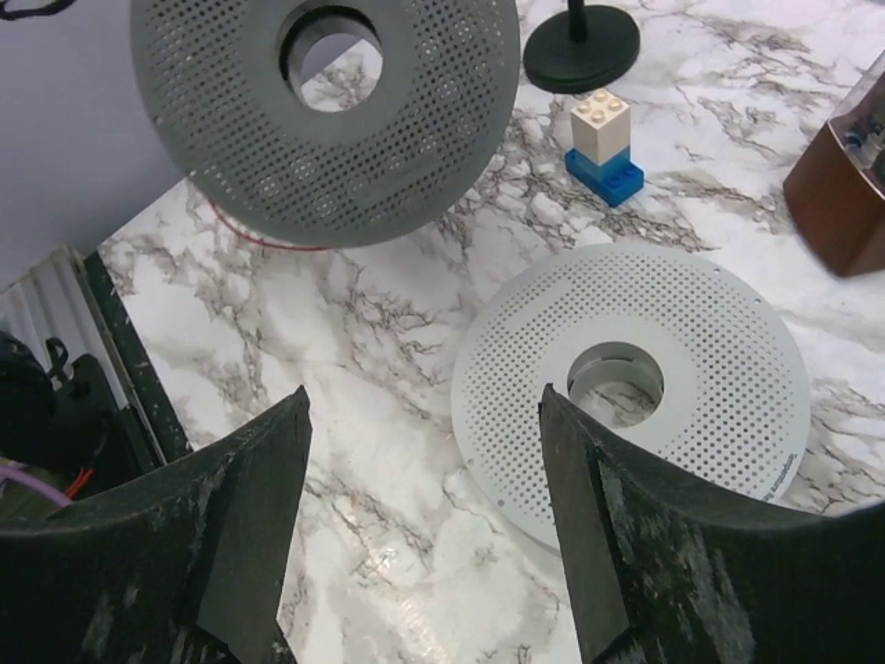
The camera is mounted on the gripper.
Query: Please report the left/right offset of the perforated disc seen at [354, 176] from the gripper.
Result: left by 0.042 m
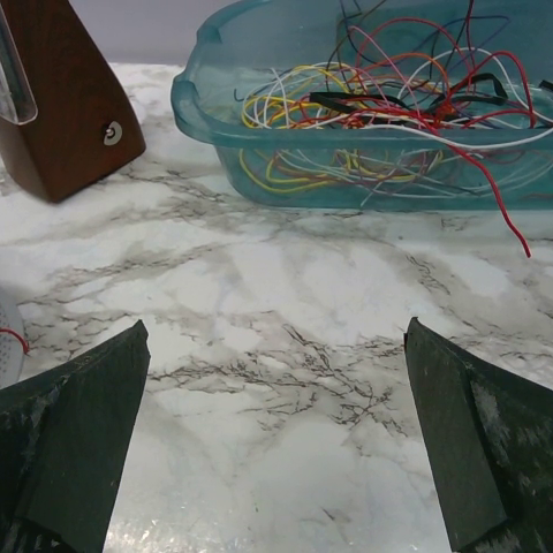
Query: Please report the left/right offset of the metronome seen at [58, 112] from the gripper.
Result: left by 0.174 m
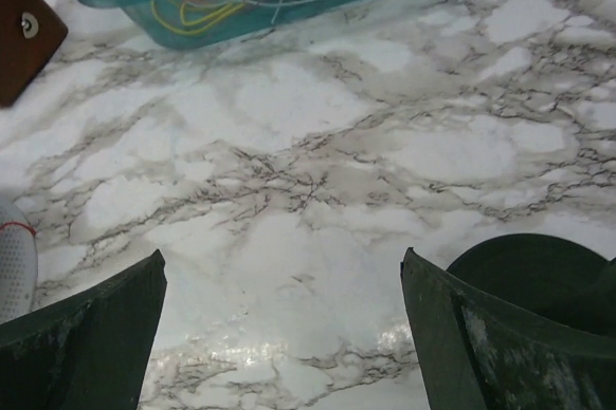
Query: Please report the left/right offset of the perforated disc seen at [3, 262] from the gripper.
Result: left by 0.214 m
